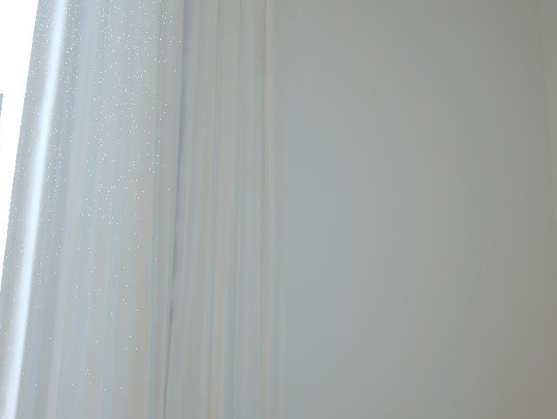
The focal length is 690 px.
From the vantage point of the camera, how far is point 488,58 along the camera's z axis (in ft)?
9.05

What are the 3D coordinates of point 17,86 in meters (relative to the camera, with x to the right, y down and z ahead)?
(-0.68, -0.32, 1.78)

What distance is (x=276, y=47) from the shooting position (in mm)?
2072

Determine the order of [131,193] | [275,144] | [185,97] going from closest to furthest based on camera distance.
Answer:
[131,193], [185,97], [275,144]

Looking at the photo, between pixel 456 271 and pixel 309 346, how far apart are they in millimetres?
696

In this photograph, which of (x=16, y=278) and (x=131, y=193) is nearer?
(x=16, y=278)

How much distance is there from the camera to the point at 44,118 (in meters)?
1.66

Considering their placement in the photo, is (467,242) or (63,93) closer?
(63,93)

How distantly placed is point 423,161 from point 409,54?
40 centimetres

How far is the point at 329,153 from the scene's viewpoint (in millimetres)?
2215

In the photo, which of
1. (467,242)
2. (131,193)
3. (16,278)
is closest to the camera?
(16,278)

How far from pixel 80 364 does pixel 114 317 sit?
0.43 ft

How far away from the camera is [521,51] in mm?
2892

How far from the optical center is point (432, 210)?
2.44 meters

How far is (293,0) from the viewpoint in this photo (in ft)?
7.31

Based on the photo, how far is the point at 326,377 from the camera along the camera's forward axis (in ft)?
6.80

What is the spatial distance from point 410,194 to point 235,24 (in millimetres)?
856

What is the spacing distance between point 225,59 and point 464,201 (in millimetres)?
1093

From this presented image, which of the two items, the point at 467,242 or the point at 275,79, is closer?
the point at 275,79

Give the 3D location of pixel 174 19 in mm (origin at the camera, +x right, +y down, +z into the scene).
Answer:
(-281, -516, 1858)

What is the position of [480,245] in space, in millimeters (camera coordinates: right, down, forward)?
(744, 132, 2550)

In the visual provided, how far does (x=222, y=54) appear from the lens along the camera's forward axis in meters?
1.96

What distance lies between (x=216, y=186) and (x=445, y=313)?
1000 millimetres
